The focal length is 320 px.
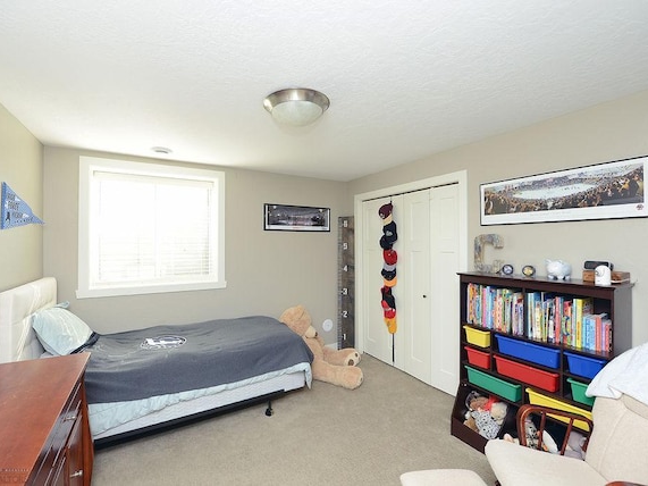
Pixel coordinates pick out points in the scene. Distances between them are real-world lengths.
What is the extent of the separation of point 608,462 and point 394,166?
2.95 m

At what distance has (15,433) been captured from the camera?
1.08 meters

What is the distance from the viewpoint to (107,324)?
313 cm

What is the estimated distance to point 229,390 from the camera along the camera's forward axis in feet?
8.62

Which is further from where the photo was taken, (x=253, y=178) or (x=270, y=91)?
(x=253, y=178)

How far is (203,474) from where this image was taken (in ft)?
6.67

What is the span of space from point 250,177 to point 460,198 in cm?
238

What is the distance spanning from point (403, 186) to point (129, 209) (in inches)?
117

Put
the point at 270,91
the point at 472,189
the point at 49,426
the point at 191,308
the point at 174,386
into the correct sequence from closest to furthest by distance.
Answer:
the point at 49,426 < the point at 270,91 < the point at 174,386 < the point at 472,189 < the point at 191,308

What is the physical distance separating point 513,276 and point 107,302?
12.0 ft

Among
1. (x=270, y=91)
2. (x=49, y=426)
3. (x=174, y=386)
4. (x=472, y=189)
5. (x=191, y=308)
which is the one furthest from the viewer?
(x=191, y=308)

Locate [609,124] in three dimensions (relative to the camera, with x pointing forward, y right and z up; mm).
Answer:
(2014, 1831, 760)

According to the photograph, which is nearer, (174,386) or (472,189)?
(174,386)

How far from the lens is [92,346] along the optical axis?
8.57ft

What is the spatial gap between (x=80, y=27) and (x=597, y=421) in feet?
9.85

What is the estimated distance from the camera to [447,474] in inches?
57.8

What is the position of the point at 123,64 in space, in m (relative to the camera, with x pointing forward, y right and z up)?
(1.58, -1.01, 0.90)

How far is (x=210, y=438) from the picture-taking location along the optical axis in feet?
7.91

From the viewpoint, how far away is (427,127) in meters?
2.47

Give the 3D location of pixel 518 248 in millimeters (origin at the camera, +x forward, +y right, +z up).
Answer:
(2513, 1550, -40)

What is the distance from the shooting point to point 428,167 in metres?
3.25

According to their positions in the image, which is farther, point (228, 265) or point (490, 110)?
point (228, 265)

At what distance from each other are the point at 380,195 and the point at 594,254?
87.4 inches
